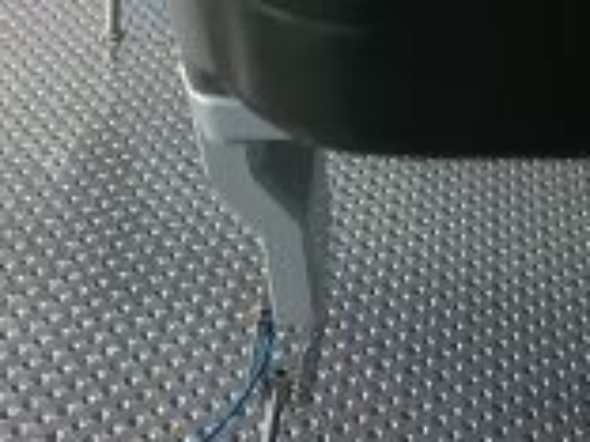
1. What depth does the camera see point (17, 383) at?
70.1 centimeters
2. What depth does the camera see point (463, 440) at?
70.3 centimeters
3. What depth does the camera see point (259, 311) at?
77.0 centimeters
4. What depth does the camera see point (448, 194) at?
90.3 centimeters
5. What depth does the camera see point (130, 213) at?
83.5 centimeters
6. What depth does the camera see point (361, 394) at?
72.4 centimeters
